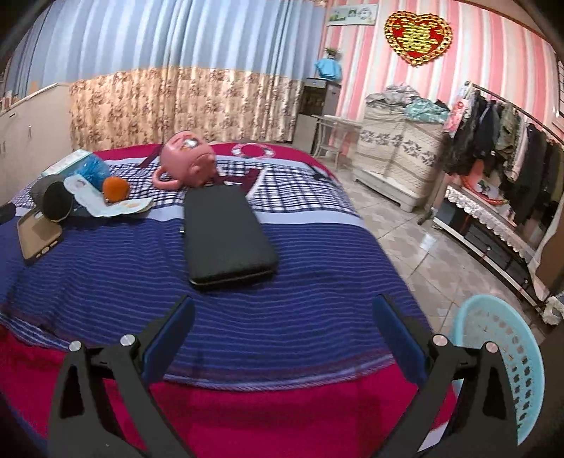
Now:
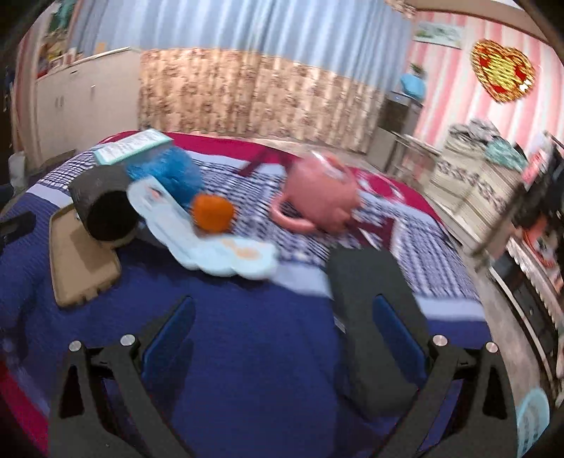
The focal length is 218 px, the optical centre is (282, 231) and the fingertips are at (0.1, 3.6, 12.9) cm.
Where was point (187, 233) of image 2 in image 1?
[101, 203]
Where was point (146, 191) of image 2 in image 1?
[74, 182]
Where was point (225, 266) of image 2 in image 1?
[118, 213]
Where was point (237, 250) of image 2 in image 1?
[128, 205]
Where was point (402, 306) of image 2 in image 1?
[234, 214]
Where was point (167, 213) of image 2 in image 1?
[88, 193]
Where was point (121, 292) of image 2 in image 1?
[62, 244]
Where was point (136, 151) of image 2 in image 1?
[69, 165]
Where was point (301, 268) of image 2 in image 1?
[167, 207]
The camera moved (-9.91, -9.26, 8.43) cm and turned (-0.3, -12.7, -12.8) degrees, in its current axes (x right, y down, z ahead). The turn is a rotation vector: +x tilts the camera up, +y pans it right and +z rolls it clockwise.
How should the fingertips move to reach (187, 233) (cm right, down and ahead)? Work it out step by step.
Same point in image 1: (101, 203)
Lens distortion: too large to triangulate
Depth by eye ≈ 18.0 cm
Right of the camera ≈ -8.4 cm
Down from the camera ≈ 0.2 cm
Offset = (right, down, depth) - fingertips = (-8.4, 0.2, 18.0) - (0.1, 3.6, 12.9) = (-8.5, -3.4, 5.1) cm
If I closed now, would that point be between the fingertips? no
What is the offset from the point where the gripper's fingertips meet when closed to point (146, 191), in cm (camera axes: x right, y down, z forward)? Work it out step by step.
Same point in image 1: (74, 182)
Lens distortion: too large to triangulate
Depth by eye ≈ 15.8 cm
Right of the camera ≈ -11.7 cm
Down from the camera ≈ -3.4 cm
Offset = (right, down, depth) - fingertips = (-11.7, -3.4, 15.8) - (0.1, 3.6, 12.9) = (-11.8, -7.0, 2.9) cm
If I closed now, would that point be between the fingertips? no
